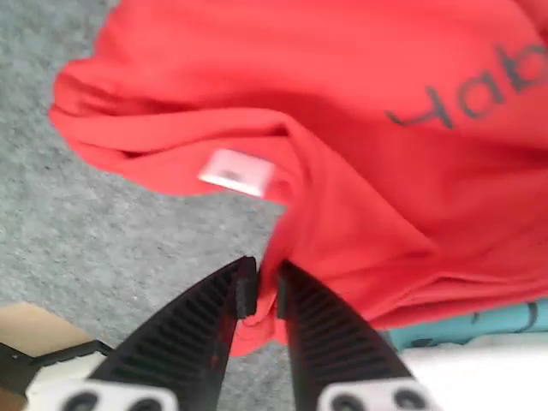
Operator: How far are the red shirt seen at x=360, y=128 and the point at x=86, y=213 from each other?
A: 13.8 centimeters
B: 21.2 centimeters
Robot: A: 13.8 centimeters
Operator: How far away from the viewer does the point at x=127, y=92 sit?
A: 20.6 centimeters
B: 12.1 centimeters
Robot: B: 12.1 centimeters
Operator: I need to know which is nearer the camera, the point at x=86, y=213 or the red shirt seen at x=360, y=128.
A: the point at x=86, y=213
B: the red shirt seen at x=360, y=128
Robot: B: the red shirt seen at x=360, y=128
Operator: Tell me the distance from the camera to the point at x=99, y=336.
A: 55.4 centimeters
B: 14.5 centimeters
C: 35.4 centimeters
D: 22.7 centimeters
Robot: D: 22.7 centimeters
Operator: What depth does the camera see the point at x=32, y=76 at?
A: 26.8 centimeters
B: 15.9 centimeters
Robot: B: 15.9 centimeters
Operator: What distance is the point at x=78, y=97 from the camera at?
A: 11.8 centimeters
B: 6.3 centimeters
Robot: A: 11.8 centimeters
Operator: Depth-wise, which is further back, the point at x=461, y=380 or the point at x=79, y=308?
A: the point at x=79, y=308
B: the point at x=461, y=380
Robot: A: the point at x=79, y=308
